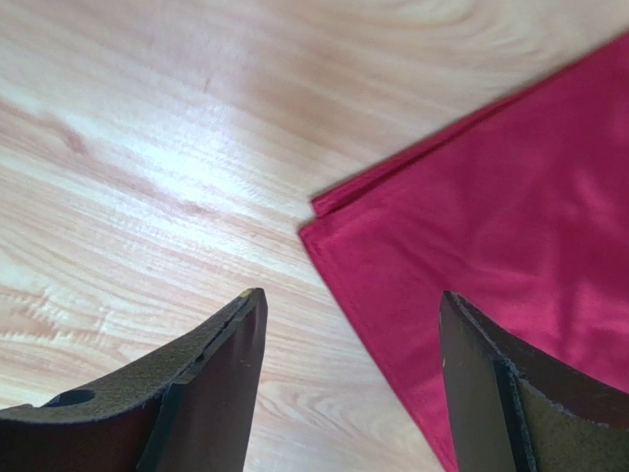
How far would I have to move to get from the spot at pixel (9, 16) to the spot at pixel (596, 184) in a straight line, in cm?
It comes to 26.2 centimetres.
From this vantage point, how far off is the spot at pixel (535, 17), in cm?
Roughly 20.9 centimetres.
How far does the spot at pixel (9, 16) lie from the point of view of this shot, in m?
That's 0.204 metres.
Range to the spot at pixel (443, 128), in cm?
The spot at pixel (443, 128) sits about 22.4 centimetres away.
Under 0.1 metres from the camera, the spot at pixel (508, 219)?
No
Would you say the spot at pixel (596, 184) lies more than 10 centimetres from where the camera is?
Yes
